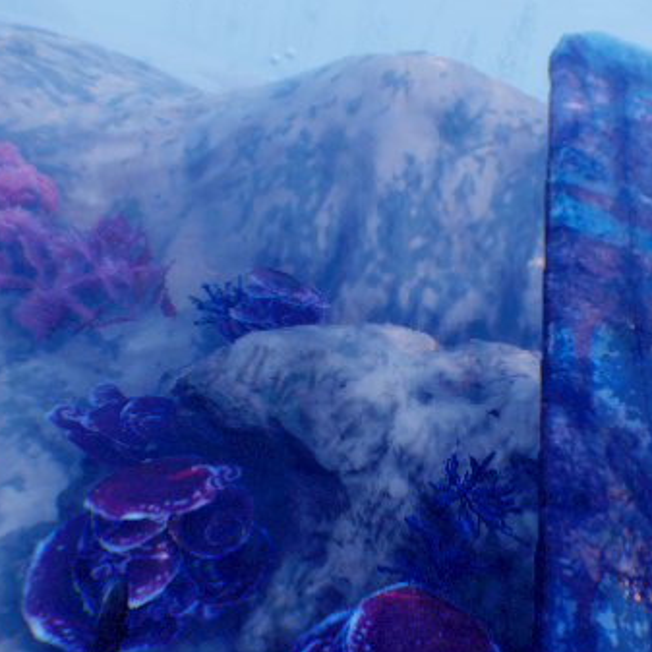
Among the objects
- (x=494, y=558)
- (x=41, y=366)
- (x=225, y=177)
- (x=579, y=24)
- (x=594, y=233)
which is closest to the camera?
(x=494, y=558)

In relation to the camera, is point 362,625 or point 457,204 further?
point 457,204

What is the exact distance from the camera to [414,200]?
7236 millimetres

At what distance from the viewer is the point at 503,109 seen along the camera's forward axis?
7.82 m

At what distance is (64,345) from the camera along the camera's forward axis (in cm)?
651

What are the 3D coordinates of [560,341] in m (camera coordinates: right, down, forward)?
(1.51, 0.10, 3.80)

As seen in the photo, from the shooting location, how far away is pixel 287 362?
193 inches

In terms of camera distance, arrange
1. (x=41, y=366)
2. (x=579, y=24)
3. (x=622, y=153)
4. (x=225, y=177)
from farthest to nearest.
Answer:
(x=579, y=24), (x=225, y=177), (x=41, y=366), (x=622, y=153)

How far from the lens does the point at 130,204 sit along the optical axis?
7.96 m

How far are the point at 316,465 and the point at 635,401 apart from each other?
2.33 meters

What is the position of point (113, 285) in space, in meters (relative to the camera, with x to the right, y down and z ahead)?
(-2.11, -0.39, 6.72)

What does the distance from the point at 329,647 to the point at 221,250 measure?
4938mm

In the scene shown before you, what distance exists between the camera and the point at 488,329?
21.4 ft

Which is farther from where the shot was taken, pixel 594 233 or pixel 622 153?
pixel 622 153

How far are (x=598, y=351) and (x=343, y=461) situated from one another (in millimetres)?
1964

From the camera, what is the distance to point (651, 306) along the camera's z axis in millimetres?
4032

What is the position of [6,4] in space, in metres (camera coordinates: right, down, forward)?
(-15.89, -16.20, 35.27)

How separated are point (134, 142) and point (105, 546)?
6.13 m

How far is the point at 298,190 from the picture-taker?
7.37 meters

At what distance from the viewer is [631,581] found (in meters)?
3.16

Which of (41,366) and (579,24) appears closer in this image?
(41,366)

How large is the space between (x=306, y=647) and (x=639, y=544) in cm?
206

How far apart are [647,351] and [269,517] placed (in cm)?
306
